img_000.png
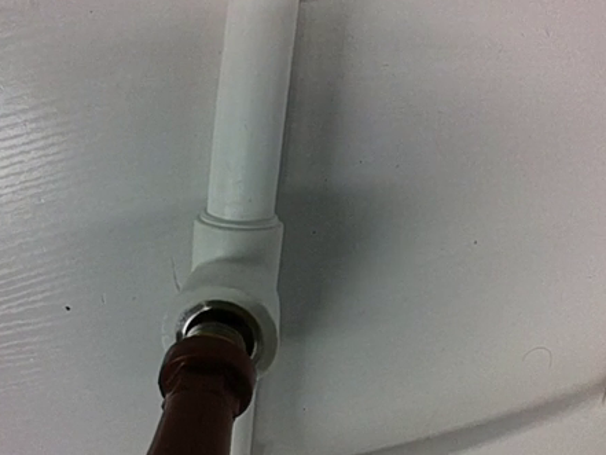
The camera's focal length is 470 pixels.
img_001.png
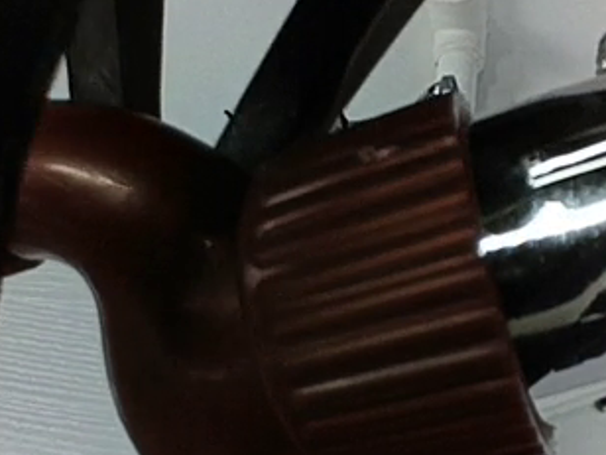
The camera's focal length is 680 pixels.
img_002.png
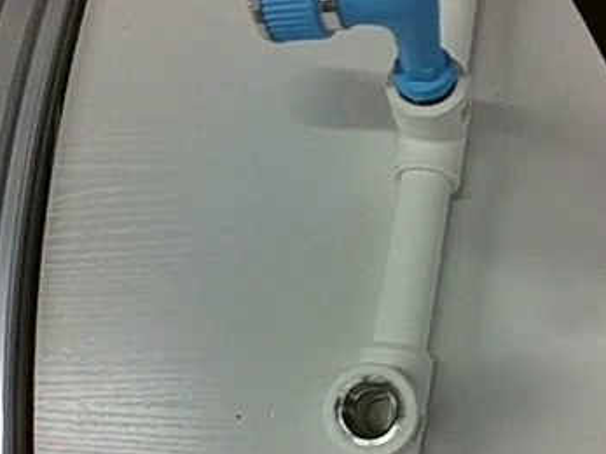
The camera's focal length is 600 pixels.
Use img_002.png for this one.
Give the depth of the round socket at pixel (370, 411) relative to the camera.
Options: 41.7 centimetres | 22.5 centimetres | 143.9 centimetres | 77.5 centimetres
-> 22.5 centimetres
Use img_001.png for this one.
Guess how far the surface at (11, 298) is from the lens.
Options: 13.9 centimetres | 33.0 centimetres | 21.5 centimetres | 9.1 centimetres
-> 33.0 centimetres
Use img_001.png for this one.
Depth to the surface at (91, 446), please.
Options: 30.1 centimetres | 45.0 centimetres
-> 30.1 centimetres
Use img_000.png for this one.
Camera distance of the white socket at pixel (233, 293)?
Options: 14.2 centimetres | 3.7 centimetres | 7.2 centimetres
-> 14.2 centimetres
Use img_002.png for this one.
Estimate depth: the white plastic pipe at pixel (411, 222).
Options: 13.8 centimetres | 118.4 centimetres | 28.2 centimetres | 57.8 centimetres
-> 28.2 centimetres
